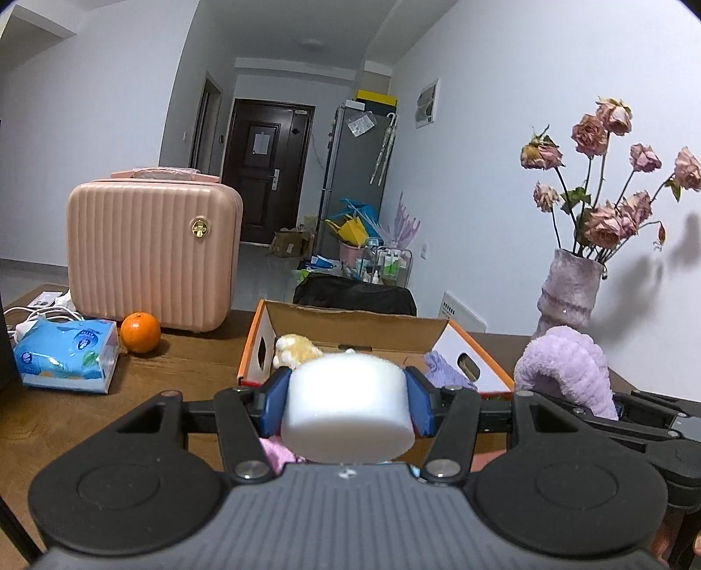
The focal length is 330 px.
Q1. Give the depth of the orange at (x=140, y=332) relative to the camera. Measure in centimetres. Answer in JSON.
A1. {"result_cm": 38.7}

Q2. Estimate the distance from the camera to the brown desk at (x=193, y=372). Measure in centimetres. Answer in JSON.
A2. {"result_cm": 39.5}

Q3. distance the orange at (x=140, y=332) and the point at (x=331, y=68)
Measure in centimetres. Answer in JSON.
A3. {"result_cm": 457.4}

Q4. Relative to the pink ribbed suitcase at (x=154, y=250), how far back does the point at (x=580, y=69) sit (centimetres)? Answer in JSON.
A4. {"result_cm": 26.0}

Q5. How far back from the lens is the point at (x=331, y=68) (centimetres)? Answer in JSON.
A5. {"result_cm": 371.8}

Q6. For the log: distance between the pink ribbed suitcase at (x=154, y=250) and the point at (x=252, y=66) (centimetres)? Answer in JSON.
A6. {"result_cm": 448.0}

